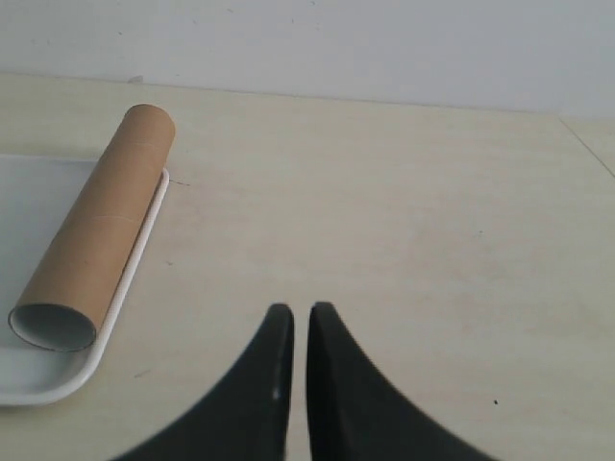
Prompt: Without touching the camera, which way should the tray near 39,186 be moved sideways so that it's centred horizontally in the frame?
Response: right

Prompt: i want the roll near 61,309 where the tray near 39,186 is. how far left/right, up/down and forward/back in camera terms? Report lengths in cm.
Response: left: 8.7 / up: 8.5 / forward: 13.1

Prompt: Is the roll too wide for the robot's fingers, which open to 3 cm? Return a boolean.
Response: True

